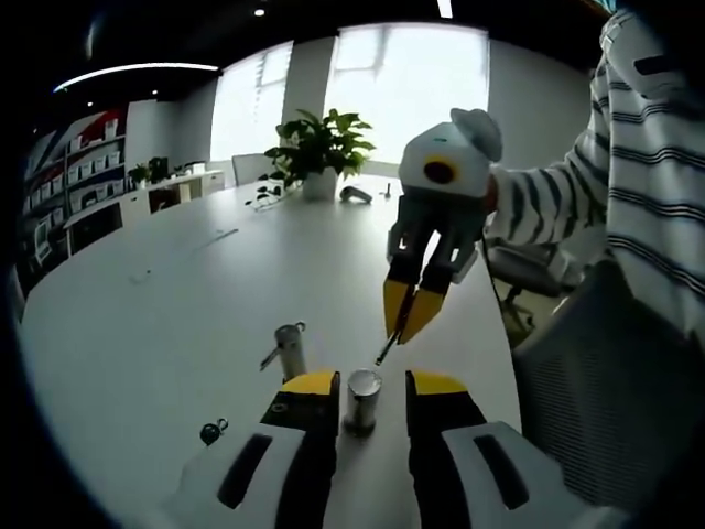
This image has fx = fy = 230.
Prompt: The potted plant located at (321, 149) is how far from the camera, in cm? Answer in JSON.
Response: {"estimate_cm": 74.3}

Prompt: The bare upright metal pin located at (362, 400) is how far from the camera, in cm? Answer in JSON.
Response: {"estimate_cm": 12.0}

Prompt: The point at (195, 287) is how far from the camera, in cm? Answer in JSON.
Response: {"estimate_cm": 28.2}

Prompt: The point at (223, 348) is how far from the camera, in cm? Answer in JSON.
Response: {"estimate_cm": 20.0}

